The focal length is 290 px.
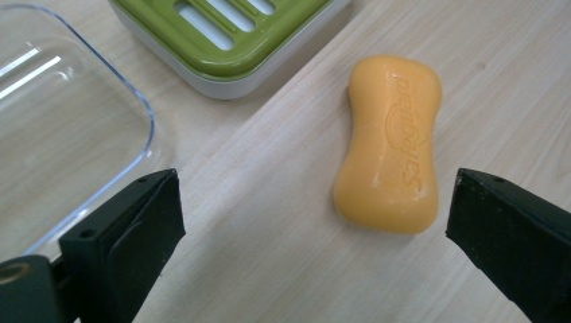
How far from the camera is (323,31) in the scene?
0.186 meters

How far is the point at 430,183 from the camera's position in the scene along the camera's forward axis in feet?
0.441

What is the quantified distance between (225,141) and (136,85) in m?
0.056

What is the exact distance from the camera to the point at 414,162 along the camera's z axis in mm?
134

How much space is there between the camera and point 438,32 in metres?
0.202

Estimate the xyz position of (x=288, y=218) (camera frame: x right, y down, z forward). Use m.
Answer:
(0.002, 0.030, 0.152)

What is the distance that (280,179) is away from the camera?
0.157 metres

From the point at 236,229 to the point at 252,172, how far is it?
1.19 inches

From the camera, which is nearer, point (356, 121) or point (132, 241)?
point (132, 241)

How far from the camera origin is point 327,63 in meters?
0.180

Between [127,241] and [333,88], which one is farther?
[333,88]

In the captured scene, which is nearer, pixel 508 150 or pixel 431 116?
pixel 431 116

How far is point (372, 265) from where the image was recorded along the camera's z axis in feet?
0.505

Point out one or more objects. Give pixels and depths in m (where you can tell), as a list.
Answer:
- green soap dish (222, 41)
- orange soap bar (391, 144): 0.135 m

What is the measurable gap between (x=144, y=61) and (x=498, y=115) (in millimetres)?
222

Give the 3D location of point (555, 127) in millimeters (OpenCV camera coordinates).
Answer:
(184, -24, 198)

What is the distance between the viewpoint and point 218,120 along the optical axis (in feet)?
0.519

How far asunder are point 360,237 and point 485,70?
149 mm
